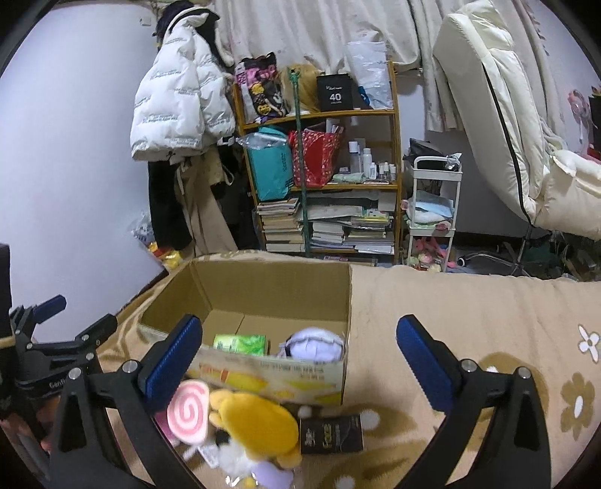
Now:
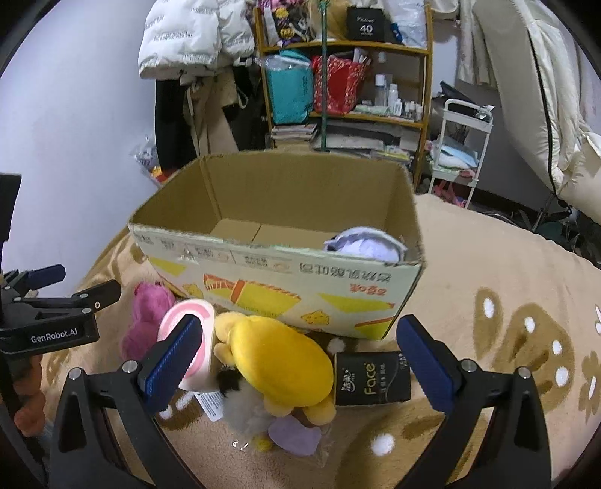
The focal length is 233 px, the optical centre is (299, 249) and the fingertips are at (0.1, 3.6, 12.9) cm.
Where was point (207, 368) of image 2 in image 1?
[205, 429]
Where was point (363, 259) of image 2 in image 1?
[300, 361]
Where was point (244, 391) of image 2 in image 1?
[232, 445]
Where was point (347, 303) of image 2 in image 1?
[302, 385]
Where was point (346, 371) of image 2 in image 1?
[307, 430]
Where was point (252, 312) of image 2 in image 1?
[238, 389]
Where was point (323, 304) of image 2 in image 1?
[286, 385]
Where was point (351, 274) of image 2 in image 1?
[295, 368]
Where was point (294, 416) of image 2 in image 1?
[271, 462]
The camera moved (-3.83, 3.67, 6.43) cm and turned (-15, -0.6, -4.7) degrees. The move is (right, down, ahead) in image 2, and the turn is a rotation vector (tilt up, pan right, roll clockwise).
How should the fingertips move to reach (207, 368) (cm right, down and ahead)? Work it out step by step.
Same point in image 1: (205, 429)
Lens distortion: too large to triangulate
Estimated depth ≈ 14.7 cm
Right of the camera ≈ -6.8 cm
Down from the camera ≈ 8.9 cm
From the fingertips = (right, down, depth) - fingertips = (-6.8, 8.9, 14.7) - (0.1, 3.6, 12.9) = (-6.9, 5.3, 1.8) cm
Would closing now pinch that exact spot? no
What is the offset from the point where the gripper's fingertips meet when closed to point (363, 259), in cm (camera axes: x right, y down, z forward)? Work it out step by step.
Same point in image 1: (300, 361)
Lens distortion: small
With the camera's turn undone = (300, 361) rotated by (15, 0.6, 4.7) degrees = (296, 293)
Shift in x = 296 - 363 = -67 px
Pixels from centre = 296 - 299 = -3 px
Depth = (focal length × move right - pixels from centre × move ahead) / shift = (233 × (-3.83) - (-3) × 6.43) / (-67) = (-892.39 - (-19.29)) / (-67) = -873.1 / (-67) = 13.0 cm
Right of the camera = (x - centre x) × depth / focal length = (363 - 299) × 13.0 / 233 = 3.6 cm
Down from the camera = (y - centre y) × depth / focal length = (259 - 249) × 13.0 / 233 = 0.6 cm
From the fingertips = (right, down, depth) - fingertips = (3.6, 0.6, 13.0) - (0.1, 3.6, 12.9) = (3.5, -3.0, 0.1) cm
Would closing now pinch that exact spot? no
